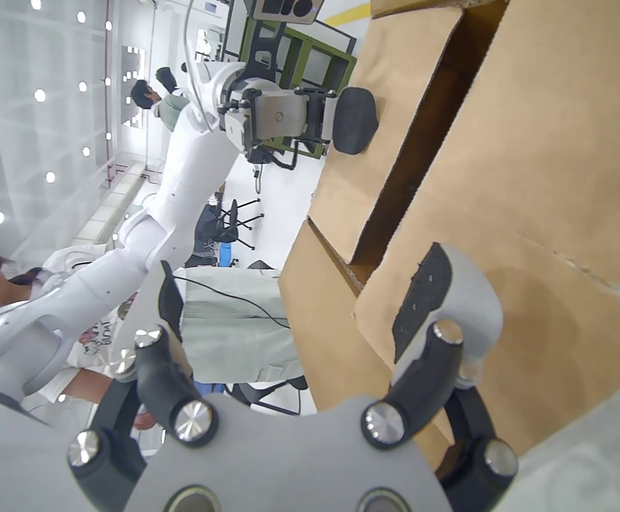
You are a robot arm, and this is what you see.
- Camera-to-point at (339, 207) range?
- ~27.6 centimetres
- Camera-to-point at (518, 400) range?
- ~11.3 centimetres
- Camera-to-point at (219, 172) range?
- ~38.1 centimetres
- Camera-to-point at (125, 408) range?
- ~6.8 centimetres
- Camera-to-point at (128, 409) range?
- ~7.0 centimetres
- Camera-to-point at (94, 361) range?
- ~60.6 centimetres
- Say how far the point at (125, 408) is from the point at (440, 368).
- ~8.9 centimetres
